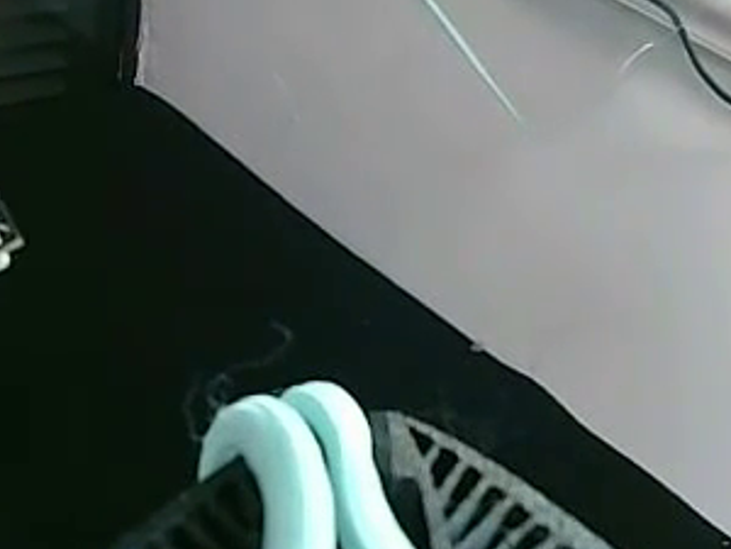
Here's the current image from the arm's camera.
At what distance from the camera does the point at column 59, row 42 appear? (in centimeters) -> 83.3 cm
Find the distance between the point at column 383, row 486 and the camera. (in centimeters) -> 11.7 cm
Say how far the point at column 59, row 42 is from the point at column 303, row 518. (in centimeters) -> 78.2 cm
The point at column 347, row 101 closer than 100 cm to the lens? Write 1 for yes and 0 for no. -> 1
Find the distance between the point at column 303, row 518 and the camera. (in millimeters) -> 108 mm
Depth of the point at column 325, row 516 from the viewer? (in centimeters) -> 10.9 cm
